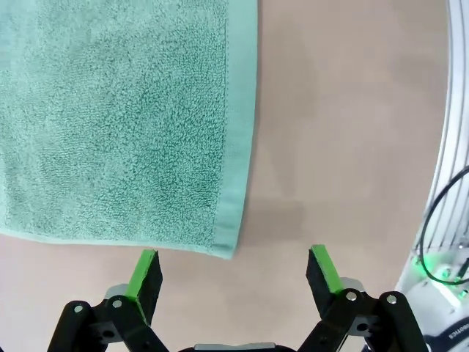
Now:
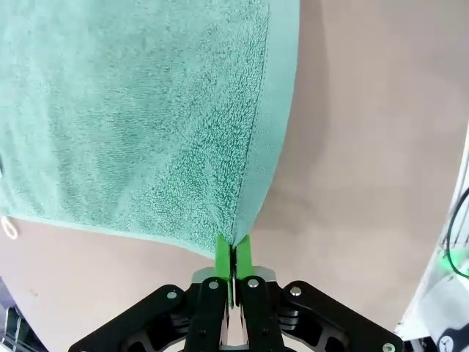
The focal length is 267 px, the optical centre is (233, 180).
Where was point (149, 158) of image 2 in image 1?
[94, 158]
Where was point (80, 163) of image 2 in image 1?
[25, 167]
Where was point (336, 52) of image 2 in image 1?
[295, 39]
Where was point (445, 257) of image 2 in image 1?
[418, 262]
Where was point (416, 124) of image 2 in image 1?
[386, 118]
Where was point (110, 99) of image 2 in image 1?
[53, 96]
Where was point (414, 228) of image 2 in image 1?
[386, 233]
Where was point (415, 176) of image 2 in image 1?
[386, 176]
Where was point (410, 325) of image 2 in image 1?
hidden
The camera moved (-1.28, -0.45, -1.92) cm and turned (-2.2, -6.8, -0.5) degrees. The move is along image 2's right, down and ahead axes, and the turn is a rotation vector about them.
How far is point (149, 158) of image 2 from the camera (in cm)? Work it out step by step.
In image 1: (94, 158)
Lens distortion: too large to triangulate
Depth by eye ≈ 18.9 cm
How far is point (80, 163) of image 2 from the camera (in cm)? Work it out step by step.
In image 1: (25, 167)
Lens distortion: too large to triangulate
Depth by eye ≈ 20.1 cm
